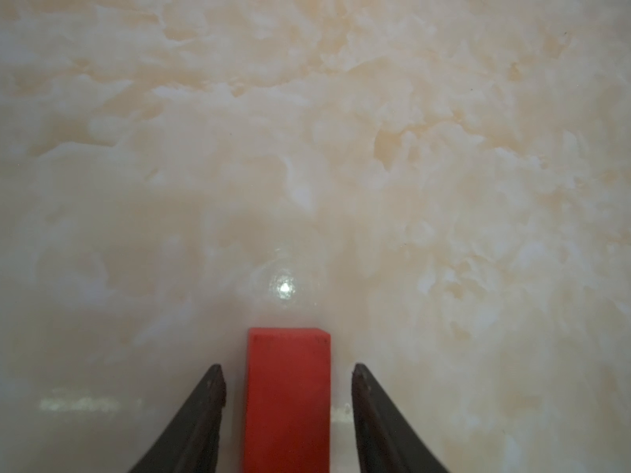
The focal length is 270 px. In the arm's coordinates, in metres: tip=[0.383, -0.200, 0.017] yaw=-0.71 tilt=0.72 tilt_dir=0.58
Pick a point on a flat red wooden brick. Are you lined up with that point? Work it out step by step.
Flat red wooden brick: at (288, 409)
Spot straight below the gripper: (289, 380)
Offset right in the picture ≈ -0.003 m
Offset up in the picture ≈ -0.004 m
Picture right, in the arm's axes = (cos(yaw), sin(yaw)) = (cos(-0.71), sin(-0.71)) = (0.758, -0.652)
Picture up, in the arm's axes = (-sin(yaw), cos(yaw)) = (0.652, 0.758)
Move = offset right × picture right + offset up × picture up = -0.003 × (0.758, -0.652) + (-0.004) × (0.652, 0.758) = (-0.005, -0.001) m
Goal = tip + move = (0.383, -0.200) + (-0.005, -0.001) = (0.378, -0.201) m
Distance to move = √((-0.005)² + (-0.001)²) = 0.005 m
Lined up (within 0.02 m)? 0.005 < 0.02, so yes
